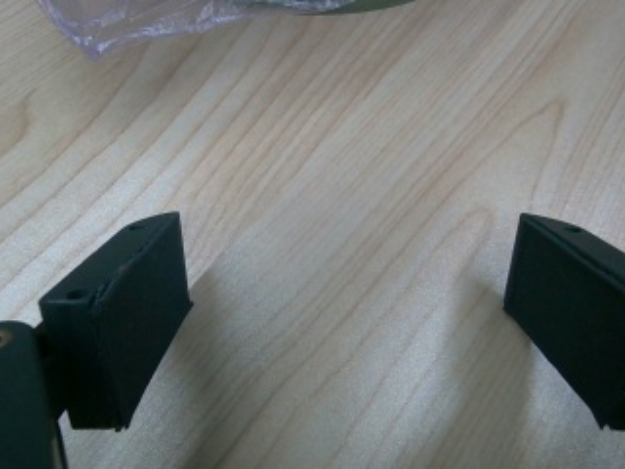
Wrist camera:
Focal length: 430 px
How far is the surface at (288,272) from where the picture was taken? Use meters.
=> approx. 0.107 meters
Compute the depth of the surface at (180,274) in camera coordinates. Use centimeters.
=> approx. 9.2 centimeters
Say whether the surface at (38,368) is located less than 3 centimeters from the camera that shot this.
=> no
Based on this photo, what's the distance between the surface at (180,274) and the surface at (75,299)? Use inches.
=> approx. 1.2 inches
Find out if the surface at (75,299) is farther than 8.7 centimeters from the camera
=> no
